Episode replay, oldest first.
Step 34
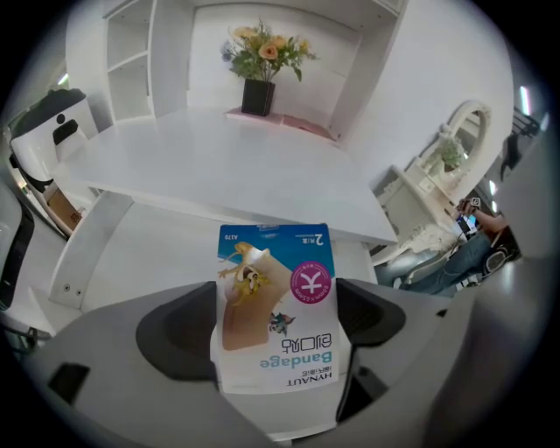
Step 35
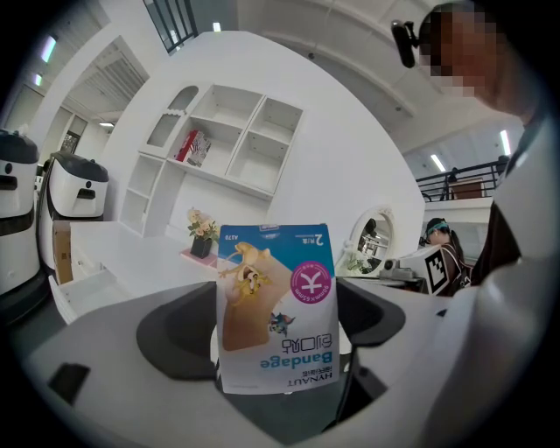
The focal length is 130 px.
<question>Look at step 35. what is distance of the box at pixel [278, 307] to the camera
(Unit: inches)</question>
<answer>roughly 3.2 inches</answer>
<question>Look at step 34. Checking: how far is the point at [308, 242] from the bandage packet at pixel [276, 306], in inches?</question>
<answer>roughly 2.0 inches</answer>
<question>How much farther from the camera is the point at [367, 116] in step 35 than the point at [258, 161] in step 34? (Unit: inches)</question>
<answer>32.9 inches</answer>
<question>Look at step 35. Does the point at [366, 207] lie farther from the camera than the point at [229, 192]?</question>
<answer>yes</answer>
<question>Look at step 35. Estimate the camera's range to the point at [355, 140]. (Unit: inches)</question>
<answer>roughly 40.4 inches</answer>
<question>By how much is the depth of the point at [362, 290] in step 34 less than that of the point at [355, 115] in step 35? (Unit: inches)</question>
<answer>38.2 inches</answer>
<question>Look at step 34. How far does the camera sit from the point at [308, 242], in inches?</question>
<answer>roughly 3.9 inches</answer>
